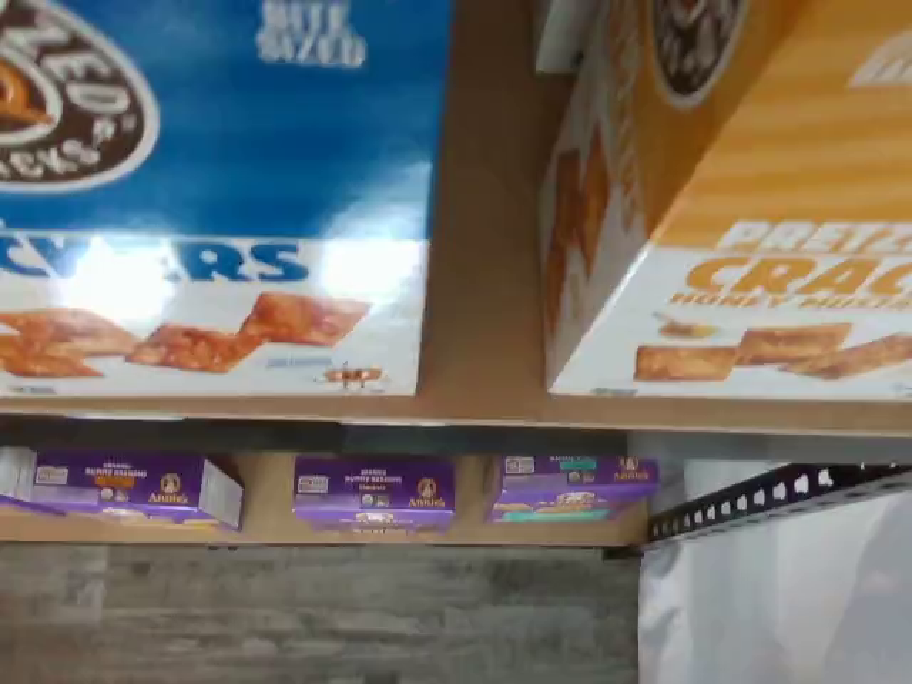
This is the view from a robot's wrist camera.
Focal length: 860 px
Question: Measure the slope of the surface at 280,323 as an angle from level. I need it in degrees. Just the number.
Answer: 90

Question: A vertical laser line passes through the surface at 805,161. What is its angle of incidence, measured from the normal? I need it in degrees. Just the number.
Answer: 90

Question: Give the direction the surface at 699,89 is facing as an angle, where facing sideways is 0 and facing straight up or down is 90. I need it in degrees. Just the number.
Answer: 2

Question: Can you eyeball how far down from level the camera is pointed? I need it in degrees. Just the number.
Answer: 72

